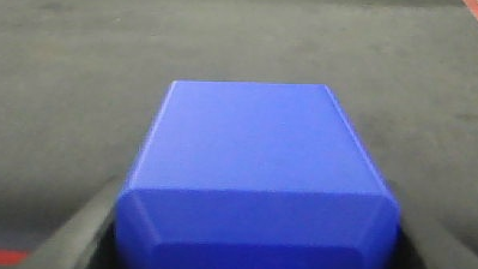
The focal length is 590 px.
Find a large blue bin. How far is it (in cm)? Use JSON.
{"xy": [254, 201], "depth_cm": 9.5}
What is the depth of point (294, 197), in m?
0.10
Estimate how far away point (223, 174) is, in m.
0.10
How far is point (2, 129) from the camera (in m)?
0.67
